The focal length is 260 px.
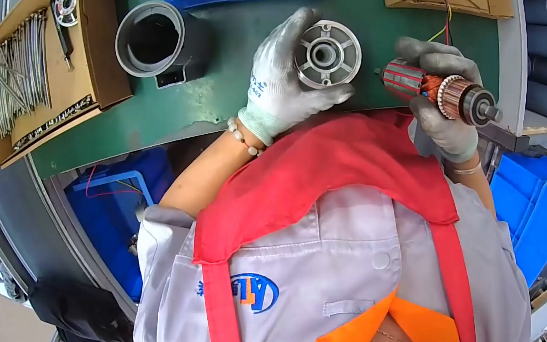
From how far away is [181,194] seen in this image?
1.020 feet

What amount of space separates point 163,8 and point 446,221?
1.112 feet

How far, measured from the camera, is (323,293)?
0.532ft

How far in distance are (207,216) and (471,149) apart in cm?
29.5

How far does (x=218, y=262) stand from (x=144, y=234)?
16.5 centimetres

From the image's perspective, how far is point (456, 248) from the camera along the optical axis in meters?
0.16

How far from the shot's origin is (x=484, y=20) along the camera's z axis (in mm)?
282

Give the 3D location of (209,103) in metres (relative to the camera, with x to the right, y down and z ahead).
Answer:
(-0.097, -0.102, 0.369)

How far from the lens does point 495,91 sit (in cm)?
33.8

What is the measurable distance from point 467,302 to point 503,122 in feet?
1.33

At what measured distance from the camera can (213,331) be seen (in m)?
0.15

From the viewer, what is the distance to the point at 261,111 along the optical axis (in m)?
0.28

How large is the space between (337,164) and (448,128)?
4.44 inches

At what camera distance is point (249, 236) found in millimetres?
187

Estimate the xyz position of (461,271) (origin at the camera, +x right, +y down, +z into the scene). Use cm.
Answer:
(15.0, 8.0, 15.1)

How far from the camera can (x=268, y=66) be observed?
24.8 centimetres

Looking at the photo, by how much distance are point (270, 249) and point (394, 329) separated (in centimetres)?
11.1

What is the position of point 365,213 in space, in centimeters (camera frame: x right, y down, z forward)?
(7.4, 3.4, 19.5)
